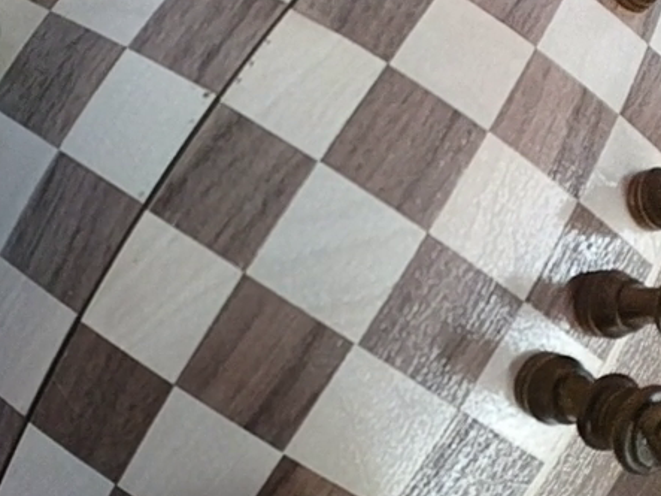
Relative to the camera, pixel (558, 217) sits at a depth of 12 cm.
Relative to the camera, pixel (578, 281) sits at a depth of 12 cm.
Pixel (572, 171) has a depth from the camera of 12 cm.
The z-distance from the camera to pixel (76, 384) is 11 cm.
